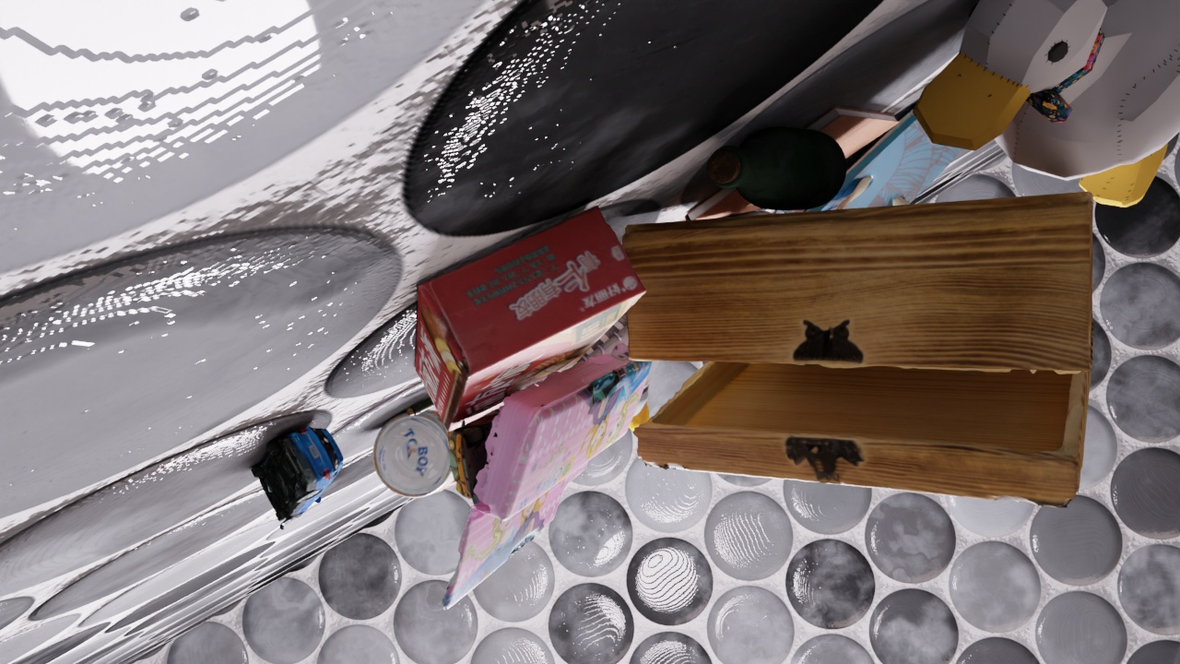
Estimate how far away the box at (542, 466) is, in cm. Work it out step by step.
Edges: (650, 362), (443, 600)
True span ≈ 23.4 cm
Apparent span = √((650 − 443)² + (600 − 362)²) = 315 px
Focal length ≈ 850 px
Distance = focal length × true span / apparent span = 850 × 23.4 / 315 = 63.1 cm
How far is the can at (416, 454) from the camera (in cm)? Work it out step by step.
Edges: (411, 413), (411, 497)
True span ≈ 8.4 cm
Apparent span = 497 − 413 = 84 px
Distance = focal length × true span / apparent span = 850 × 8.4 / 84 = 85.0 cm
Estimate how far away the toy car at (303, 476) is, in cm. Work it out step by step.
Edges: (264, 492), (338, 446)
True span ≈ 6.8 cm
Apparent span = √((338 − 264)² + (492 − 446)²) = 87 px
Distance = focal length × true span / apparent span = 850 × 6.8 / 87 = 66.4 cm
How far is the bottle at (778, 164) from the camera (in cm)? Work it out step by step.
Edges: (706, 166), (848, 166)
True span ≈ 8.9 cm
Apparent span = 848 − 706 = 142 px
Distance = focal length × true span / apparent span = 850 × 8.9 / 142 = 53.3 cm
